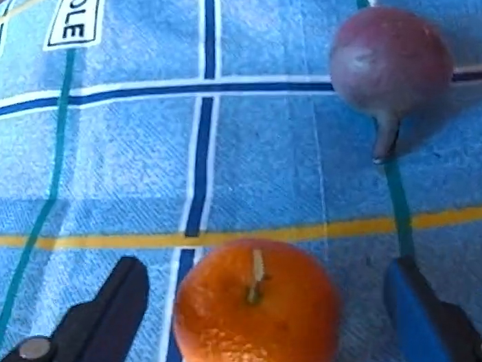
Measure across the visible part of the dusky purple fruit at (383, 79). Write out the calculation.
Physical size ≈ 4.8 cm
Edge pixels: (328, 49), (432, 107)
Apparent size = sqrt((432 - 328)^2 + (107 - 49)^2) = 119 px
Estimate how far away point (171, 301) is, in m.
0.139
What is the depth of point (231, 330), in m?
0.096
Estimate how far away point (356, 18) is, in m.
0.159
